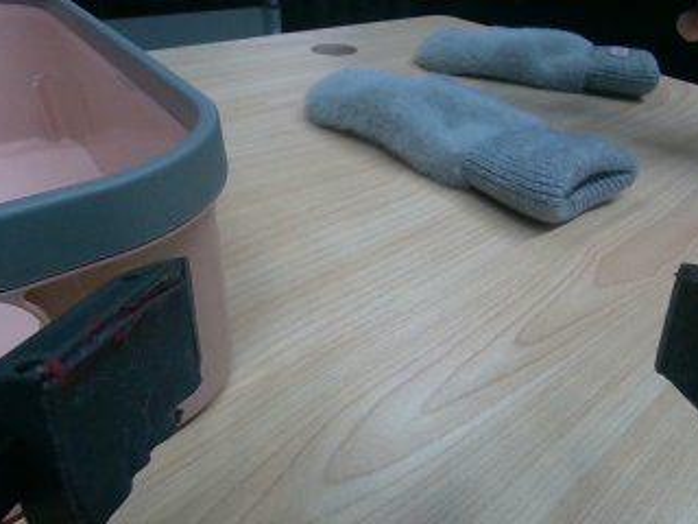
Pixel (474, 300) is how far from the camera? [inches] 7.9
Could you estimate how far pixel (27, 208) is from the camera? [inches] 3.4
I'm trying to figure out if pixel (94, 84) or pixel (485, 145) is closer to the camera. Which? pixel (94, 84)
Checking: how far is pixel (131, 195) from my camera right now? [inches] 3.8
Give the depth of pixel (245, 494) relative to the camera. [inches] 5.4
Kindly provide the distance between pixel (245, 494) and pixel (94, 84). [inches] 7.5
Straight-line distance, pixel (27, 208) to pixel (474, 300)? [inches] 6.3
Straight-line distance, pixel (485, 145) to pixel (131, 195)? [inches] 8.3
